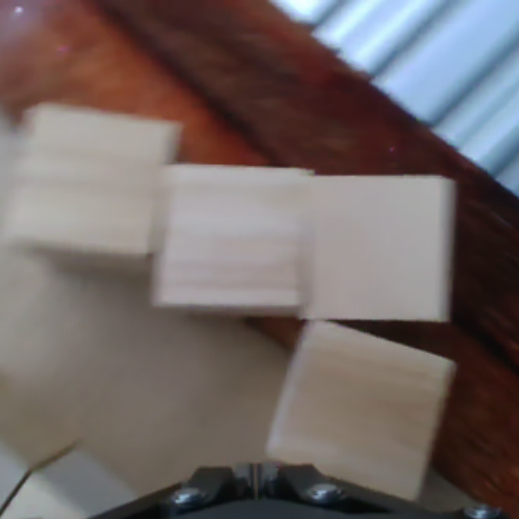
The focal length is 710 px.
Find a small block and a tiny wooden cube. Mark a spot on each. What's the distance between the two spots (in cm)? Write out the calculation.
Small block: at (367, 386), depth ≈ 28.9 cm
Tiny wooden cube: at (230, 258), depth ≈ 29.4 cm
Difference in the image plane ≈ 7.6 cm
Depth difference = 29.4 - 28.9 = 0.5 cm
Straight-line distance = √(difference in the image plane² + depth difference²) = √(7.6² + 0.5²) = 7.6 cm
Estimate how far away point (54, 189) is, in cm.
29.7
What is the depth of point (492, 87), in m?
0.36
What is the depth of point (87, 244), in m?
0.29
